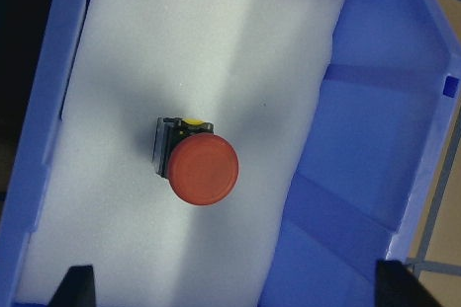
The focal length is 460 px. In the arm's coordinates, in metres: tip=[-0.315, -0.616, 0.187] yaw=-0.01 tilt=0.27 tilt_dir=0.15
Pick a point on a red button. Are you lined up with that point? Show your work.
Red button: at (203, 168)
Where the gripper would land: (155, 177)
Offset right in the picture ≈ 0.012 m
Offset up in the picture ≈ 0.020 m
Picture right, in the arm's axes = (cos(yaw), sin(yaw)) = (cos(-0.01), sin(-0.01)) = (1.000, -0.010)
Picture up, in the arm's axes = (-sin(yaw), cos(yaw)) = (0.010, 1.000)
Move = offset right · picture right + offset up · picture up = 0.012 · (1.000, -0.010) + 0.020 · (0.010, 1.000) = (0.012, 0.020) m
New position = tip + move = (-0.315, -0.616) + (0.012, 0.020) = (-0.303, -0.596) m
Length of the move = √(0.012² + 0.020²) = 0.023 m
Lined up (within 0.02 m)? 0.023 ≥ 0.02, so no
